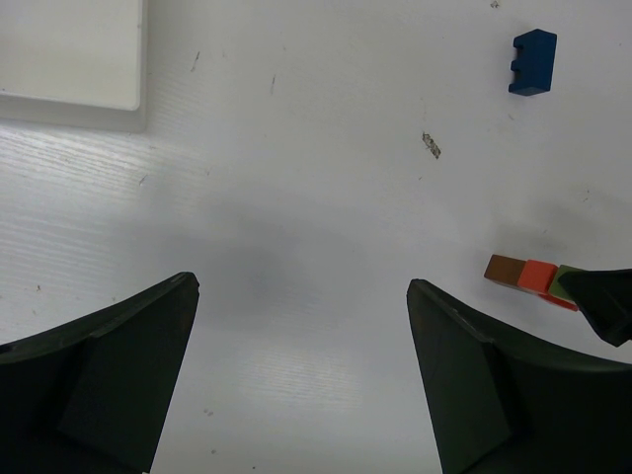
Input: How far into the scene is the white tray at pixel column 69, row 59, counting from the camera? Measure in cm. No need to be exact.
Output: around 27 centimeters
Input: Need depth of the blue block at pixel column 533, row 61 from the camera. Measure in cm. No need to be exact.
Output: around 40 centimeters
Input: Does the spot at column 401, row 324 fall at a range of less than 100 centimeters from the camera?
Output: yep
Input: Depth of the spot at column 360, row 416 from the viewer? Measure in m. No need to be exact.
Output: around 0.41 meters
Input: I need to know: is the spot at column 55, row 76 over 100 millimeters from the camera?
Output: yep
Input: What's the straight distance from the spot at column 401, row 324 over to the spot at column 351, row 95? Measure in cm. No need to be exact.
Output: around 24 centimeters
